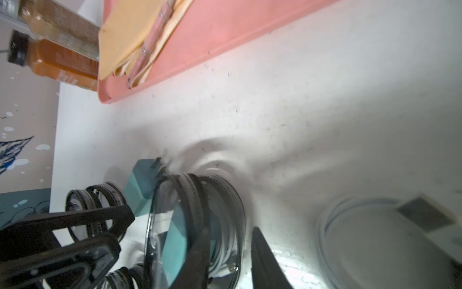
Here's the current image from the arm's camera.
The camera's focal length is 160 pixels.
[request] Report the distance the pink tray near column 219, row 24 lies ahead of the fingertips along the gripper's heading. Report lengths in cm. Round it. Reply in plain English.
[reply] Measured along the approach axis, the fingertips are short of the pink tray near column 219, row 24 by 12 centimeters.
[request] Move the end effector until it points at the pink tray near column 219, row 24 — how far in each direction, sideways and vertical? Report lengths in cm. Round it. Reply in plain English.
[reply] The horizontal and vertical correction to target the pink tray near column 219, row 24 is 1 centimeter left and 11 centimeters up.
